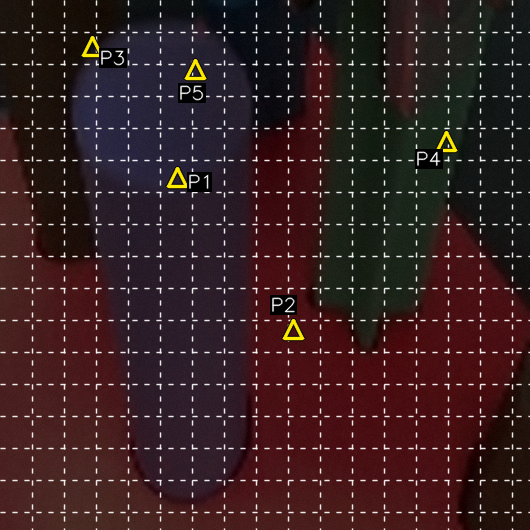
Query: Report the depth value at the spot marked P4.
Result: about 18.5cm
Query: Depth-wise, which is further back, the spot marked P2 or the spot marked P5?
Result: the spot marked P2
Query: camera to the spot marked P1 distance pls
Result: about 12.3cm
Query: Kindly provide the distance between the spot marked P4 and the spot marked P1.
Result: about 9.0cm
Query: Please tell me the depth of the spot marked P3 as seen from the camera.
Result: about 19.0cm
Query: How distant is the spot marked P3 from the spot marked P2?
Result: about 9.0cm
